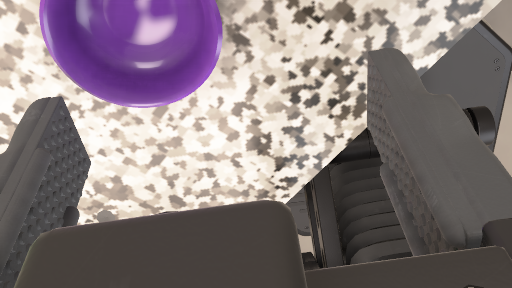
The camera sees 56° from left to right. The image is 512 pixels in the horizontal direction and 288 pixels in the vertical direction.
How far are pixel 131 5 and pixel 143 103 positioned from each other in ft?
0.109

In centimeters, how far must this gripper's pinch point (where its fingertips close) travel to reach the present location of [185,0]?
3.9

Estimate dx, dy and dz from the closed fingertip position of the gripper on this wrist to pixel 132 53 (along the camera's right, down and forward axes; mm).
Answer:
(-33, -21, 16)

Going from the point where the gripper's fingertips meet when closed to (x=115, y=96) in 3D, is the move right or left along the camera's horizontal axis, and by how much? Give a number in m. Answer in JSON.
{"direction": "left", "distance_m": 0.037}

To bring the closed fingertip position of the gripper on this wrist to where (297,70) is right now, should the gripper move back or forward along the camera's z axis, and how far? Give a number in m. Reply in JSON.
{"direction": "forward", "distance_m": 0.033}

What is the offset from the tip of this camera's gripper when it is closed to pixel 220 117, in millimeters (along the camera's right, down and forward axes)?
(-3, 0, 45)

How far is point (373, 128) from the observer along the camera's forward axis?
15.3 centimetres

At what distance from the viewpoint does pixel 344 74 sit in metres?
0.193

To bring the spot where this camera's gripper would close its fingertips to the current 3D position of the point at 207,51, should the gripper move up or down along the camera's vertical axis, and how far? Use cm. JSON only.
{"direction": "up", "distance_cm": 2.0}

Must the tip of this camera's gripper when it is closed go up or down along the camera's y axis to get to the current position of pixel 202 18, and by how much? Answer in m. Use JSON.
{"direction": "up", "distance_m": 0.031}

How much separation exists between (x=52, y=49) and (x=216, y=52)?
5.2 cm

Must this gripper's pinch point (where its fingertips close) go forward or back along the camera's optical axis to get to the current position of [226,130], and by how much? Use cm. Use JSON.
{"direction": "forward", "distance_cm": 4.9}

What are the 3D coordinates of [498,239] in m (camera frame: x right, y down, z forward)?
(0.042, 0.017, 0.084)

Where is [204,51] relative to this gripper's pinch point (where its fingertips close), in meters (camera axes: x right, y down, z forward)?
(-0.006, -0.020, 0.005)

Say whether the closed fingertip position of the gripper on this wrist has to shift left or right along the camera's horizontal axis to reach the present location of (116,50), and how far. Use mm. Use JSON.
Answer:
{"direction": "left", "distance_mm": 38}

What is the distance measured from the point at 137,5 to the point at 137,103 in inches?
1.30

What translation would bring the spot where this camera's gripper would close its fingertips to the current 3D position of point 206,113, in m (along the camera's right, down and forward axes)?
(-0.009, -0.002, 0.043)

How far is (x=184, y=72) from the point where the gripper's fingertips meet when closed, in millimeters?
23

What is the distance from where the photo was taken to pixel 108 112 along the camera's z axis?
19.7 centimetres

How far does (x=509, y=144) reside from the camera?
1207 mm
